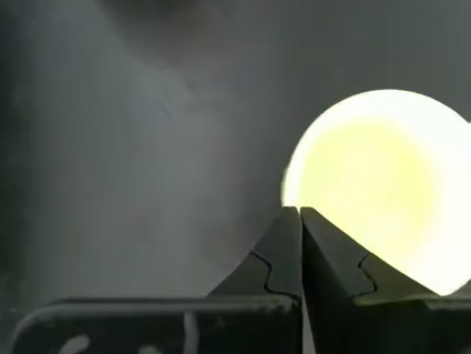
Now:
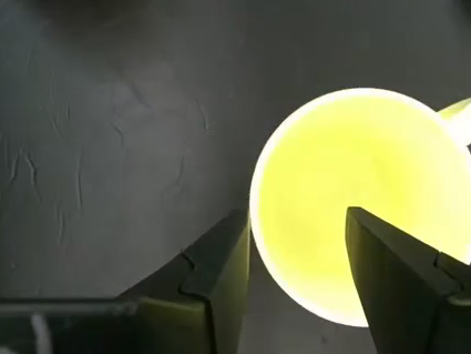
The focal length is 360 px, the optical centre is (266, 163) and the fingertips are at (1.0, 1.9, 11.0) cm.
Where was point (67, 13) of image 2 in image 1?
[131, 5]
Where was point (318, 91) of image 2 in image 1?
[353, 91]
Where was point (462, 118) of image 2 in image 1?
out of view
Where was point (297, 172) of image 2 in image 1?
[327, 170]
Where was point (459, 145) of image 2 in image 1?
out of view
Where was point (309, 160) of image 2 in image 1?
[339, 158]
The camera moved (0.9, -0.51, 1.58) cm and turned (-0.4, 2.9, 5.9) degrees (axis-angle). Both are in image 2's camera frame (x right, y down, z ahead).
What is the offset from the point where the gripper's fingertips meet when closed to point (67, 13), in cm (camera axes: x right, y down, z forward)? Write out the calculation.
Same point in image 1: (131, 5)
Lens distortion: small
Without the rotation = (131, 5) rotated by (0.4, -2.9, -5.9) degrees = (93, 15)
Parallax in x = 93 − 67 = 26 px
Pixels from centre = 93 − 266 = -173 px
Depth = (focal length × move right − pixels from centre × move ahead) ÷ parallax = (360 × 0.9 − (-173) × 1.58) ÷ 26 = (324 − (-273.34)) ÷ 26 = 597.34 ÷ 26 = 23.0 cm
Right of the camera ≈ -12.9 cm
Down from the camera ≈ -9.7 cm
From the fingertips = (right, down, depth) − fingertips = (-12.9, -9.7, 23.0) − (1.0, 1.9, 11.0) = (-13.9, -11.6, 12.0) cm
Is that point where the fingertips would close? no
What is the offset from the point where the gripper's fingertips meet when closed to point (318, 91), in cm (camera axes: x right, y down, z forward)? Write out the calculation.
Same point in image 1: (353, 91)
Lens distortion: small
Without the rotation = (353, 91) rotated by (0.4, -2.9, -5.9) degrees = (326, 82)
Parallax in y = 82 − 91 = -9 px, too small to triangulate
Depth ≈ 23.2 cm
Right of the camera = (x − centre x) × depth ÷ focal length = (318 − 266) × 23.2 ÷ 360 = 3.4 cm
Down from the camera = (y − centre y) × depth ÷ focal length = (91 − 163) × 23.2 ÷ 360 = -4.6 cm
From the fingertips = (right, down, depth) − fingertips = (3.4, -4.6, 23.2) − (1.0, 1.9, 11.0) = (2.4, -6.5, 12.2) cm
Is that point where the fingertips would close? no
